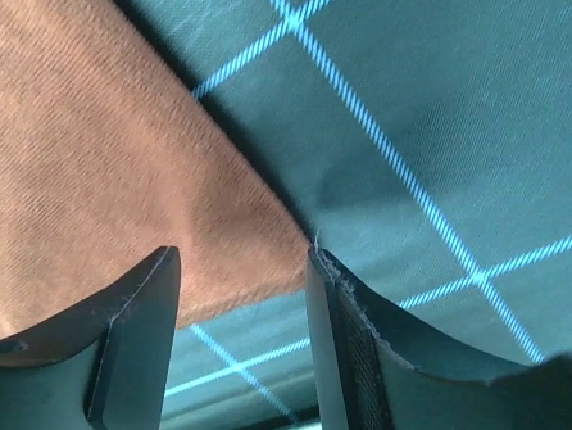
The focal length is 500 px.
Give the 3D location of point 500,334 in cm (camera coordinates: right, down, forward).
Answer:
(7.8, 4.3, 19.0)

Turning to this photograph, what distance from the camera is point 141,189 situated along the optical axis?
17.0 centimetres

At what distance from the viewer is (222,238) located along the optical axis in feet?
0.586

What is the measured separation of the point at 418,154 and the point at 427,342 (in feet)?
0.262

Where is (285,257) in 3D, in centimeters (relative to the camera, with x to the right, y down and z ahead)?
(-0.1, 1.5, 18.0)

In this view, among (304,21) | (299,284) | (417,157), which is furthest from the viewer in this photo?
(299,284)

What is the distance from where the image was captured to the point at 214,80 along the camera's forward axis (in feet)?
0.470

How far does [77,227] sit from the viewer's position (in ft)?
0.606

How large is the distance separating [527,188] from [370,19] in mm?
69

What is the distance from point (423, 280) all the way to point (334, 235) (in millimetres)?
36

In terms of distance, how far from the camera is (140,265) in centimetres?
11.6

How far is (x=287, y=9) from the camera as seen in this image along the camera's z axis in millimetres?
129

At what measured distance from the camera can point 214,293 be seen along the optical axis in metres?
0.195

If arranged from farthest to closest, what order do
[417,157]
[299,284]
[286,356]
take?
[286,356] → [299,284] → [417,157]

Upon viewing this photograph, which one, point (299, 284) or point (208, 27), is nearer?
point (208, 27)

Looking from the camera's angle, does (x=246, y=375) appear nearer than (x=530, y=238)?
No

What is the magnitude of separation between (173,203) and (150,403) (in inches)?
3.08

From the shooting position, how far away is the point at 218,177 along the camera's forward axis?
16.3cm

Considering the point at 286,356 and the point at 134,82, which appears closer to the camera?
the point at 134,82

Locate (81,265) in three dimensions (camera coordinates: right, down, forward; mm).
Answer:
(-82, 20, 196)

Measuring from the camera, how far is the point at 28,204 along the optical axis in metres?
0.180

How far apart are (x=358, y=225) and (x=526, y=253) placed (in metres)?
0.054

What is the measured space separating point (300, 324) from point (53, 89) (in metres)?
0.124
